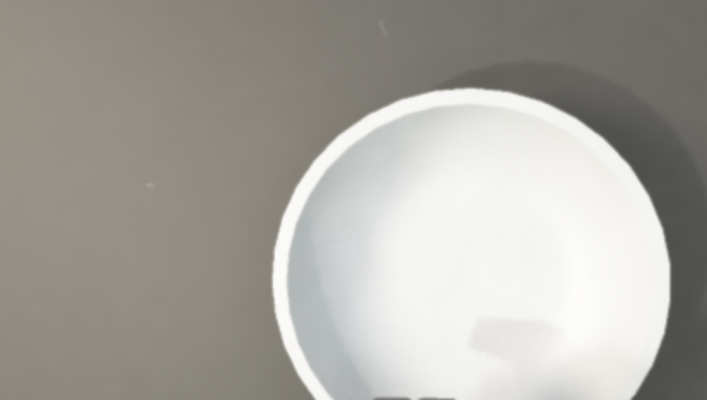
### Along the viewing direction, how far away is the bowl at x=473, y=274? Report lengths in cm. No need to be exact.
The bowl at x=473, y=274 sits 16 cm from the camera.

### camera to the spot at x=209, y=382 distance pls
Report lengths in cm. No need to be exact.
The camera's distance to the spot at x=209, y=382 comes out to 18 cm.

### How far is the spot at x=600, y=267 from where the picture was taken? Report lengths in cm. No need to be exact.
The camera is separated from the spot at x=600, y=267 by 15 cm.

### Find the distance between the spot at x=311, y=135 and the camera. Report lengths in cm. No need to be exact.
The distance from the camera to the spot at x=311, y=135 is 17 cm.

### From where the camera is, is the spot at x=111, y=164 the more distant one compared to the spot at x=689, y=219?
Yes.

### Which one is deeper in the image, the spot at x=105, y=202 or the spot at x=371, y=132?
When the spot at x=371, y=132 and the spot at x=105, y=202 are compared by camera distance, the farther is the spot at x=105, y=202.

